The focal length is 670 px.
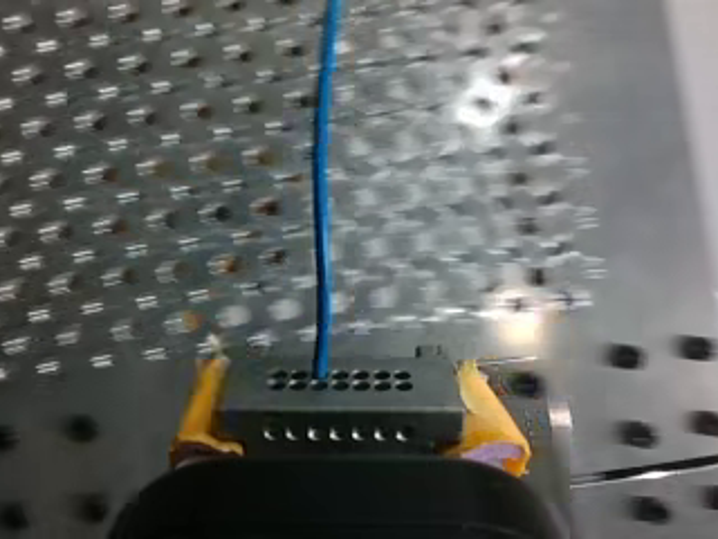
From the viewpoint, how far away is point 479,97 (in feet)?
0.883

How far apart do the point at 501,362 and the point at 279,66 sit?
0.143 meters

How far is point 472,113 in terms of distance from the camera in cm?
26.9

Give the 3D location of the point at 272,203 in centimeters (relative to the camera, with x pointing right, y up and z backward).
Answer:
(-3.3, 2.6, -26.0)

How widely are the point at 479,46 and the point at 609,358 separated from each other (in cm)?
13.2

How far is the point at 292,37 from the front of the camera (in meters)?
0.263

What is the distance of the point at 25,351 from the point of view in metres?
0.249

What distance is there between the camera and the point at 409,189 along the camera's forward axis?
0.265 meters

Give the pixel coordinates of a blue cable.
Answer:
(324, 225)

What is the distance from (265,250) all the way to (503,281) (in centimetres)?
9.3

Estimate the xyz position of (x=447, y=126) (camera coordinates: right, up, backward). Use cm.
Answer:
(3.4, 5.6, -26.7)

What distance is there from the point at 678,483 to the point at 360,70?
204 mm

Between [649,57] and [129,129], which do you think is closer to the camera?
[129,129]

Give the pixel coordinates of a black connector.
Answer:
(339, 398)

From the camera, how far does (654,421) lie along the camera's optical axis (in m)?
0.269

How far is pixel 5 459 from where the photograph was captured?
24.6cm

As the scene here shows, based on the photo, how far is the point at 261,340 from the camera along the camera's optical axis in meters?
0.257

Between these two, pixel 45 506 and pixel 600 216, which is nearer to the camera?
pixel 45 506
